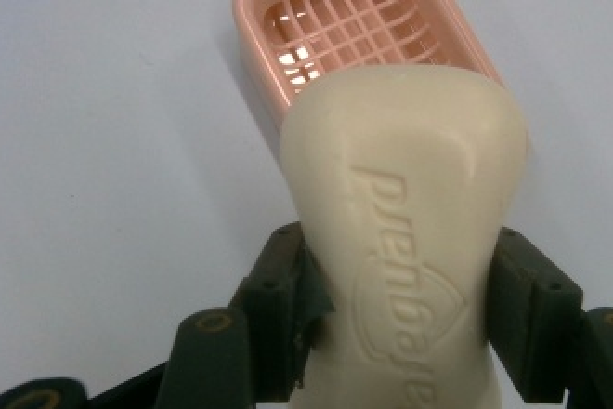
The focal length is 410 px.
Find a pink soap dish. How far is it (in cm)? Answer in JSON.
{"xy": [370, 36], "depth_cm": 18.0}
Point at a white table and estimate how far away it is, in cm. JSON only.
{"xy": [73, 140], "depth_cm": 17.0}
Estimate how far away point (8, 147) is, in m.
0.167
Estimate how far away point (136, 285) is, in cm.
16.6
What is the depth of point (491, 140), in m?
0.079
